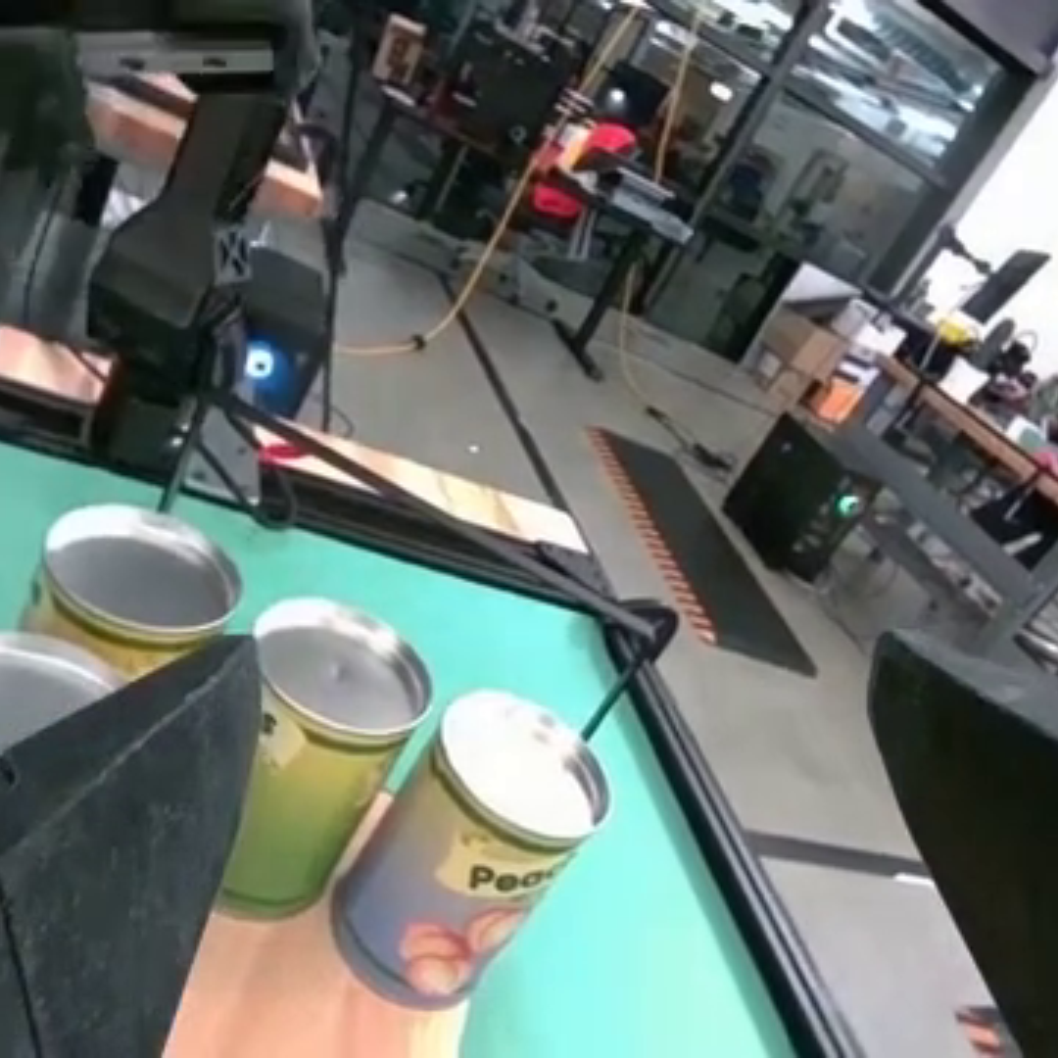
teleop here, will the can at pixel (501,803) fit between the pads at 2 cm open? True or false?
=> false
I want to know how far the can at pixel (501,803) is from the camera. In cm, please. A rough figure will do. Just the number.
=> 32
